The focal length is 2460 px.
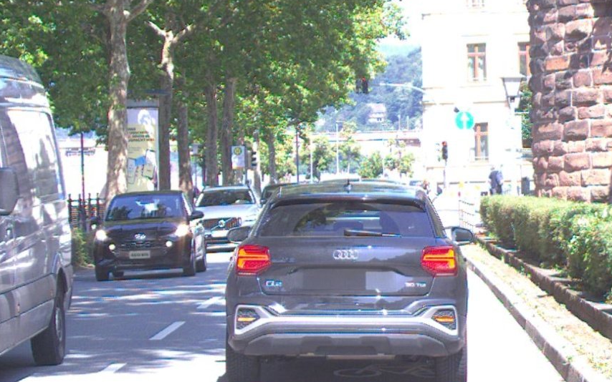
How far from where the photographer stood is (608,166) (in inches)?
2491

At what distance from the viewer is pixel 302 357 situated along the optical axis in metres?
17.9

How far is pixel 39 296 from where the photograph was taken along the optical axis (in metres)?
18.6

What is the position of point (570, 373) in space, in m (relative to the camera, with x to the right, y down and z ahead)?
(2.11, 1.45, 19.51)

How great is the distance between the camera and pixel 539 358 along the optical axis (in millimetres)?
20763

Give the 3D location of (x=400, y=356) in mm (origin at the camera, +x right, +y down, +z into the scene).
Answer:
(663, 1163, 17281)

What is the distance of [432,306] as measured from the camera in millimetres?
17137

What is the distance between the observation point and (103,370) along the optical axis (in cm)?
2010

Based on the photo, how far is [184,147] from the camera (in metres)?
78.8

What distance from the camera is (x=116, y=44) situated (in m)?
63.5

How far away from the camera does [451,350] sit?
673 inches
